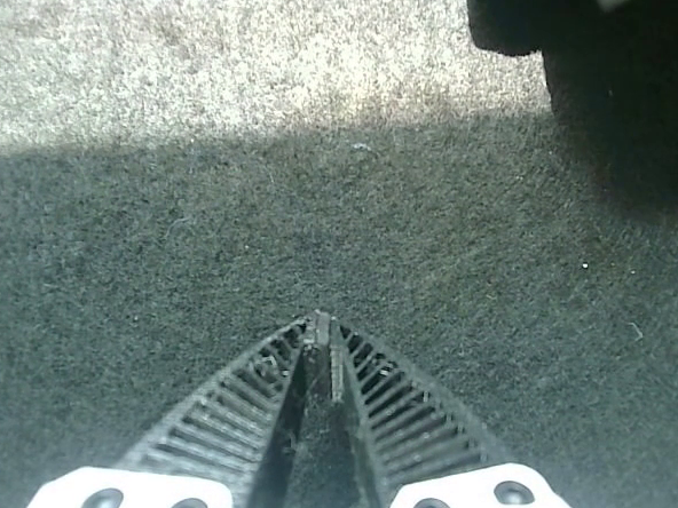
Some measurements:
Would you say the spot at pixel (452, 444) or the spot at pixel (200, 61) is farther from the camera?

The spot at pixel (200, 61).

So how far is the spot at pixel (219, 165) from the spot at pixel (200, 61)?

~33 mm.

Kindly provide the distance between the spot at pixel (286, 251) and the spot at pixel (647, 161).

~103 mm.

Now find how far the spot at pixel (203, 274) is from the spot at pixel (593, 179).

~113 mm.

